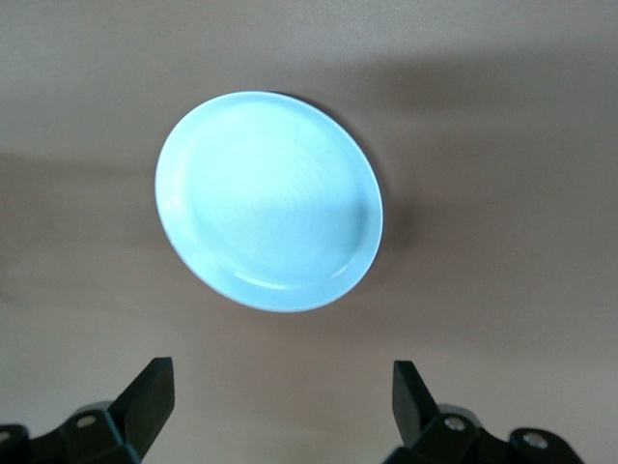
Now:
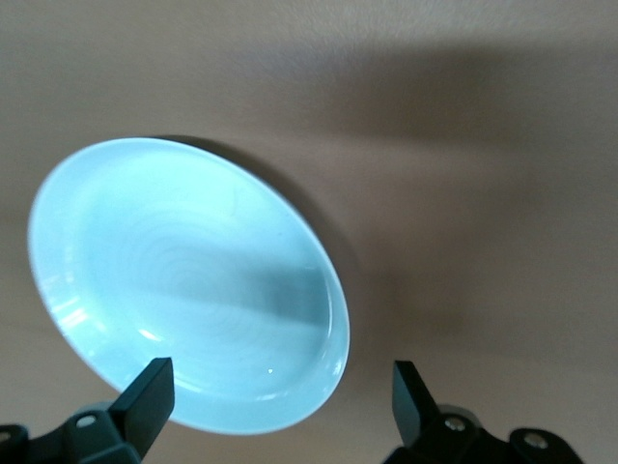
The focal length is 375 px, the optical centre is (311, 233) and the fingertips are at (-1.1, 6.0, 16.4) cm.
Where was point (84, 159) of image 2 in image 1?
[196, 113]
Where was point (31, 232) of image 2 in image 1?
[156, 174]
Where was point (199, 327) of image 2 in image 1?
[271, 232]
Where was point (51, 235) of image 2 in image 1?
[168, 172]
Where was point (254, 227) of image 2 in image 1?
[310, 149]
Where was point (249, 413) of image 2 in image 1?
[309, 294]
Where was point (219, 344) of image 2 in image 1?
[286, 245]
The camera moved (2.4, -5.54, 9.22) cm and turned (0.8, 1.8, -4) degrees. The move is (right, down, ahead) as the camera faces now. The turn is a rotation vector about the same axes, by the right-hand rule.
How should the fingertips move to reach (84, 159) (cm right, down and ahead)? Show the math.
Match in image 1: (196, 113)
Lens distortion: small
Without the rotation = (196, 113) rotated by (-0.8, -1.8, 4) degrees = (192, 109)
Parallax in x = 192 - 84 = 108 px
Pixels from centre = 192 - 311 = -119 px
Depth = (focal length × move right - pixels from centre × move ahead) / parallax = (375 × 2.4 - (-119) × 9.22) / 108 = (900 - (-1097.18)) / 108 = 1997.18 / 108 = 18.5 cm
Right of the camera = (x - centre x) × depth / focal length = (84 - 311) × 18.5 / 375 = -11.2 cm
Down from the camera = (y - centre y) × depth / focal length = (159 - 233) × 18.5 / 375 = -3.7 cm
From the fingertips = (right, down, depth) - fingertips = (-11.2, -3.7, 18.5) - (-1.1, 6.0, 16.4) = (-10.1, -9.7, 2.1) cm
Would the fingertips close on that exact spot? no
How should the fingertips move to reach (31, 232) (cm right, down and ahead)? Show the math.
Match in image 1: (156, 174)
Lens distortion: small
Without the rotation = (156, 174) rotated by (-0.8, -1.8, 4) degrees = (147, 167)
Parallax in x = 147 - 31 = 116 px
Pixels from centre = 147 - 311 = -164 px
Depth = (focal length × move right - pixels from centre × move ahead) / parallax = (375 × 2.4 - (-164) × 9.22) / 116 = (900 - (-1512.08)) / 116 = 2412.08 / 116 = 20.8 cm
Right of the camera ≈ -15.8 cm
Down from the camera ≈ -0.1 cm
From the fingertips = (right, down, depth) - fingertips = (-15.8, -0.1, 20.8) - (-1.1, 6.0, 16.4) = (-14.7, -6.1, 4.4) cm
Would the fingertips close on that exact spot? no
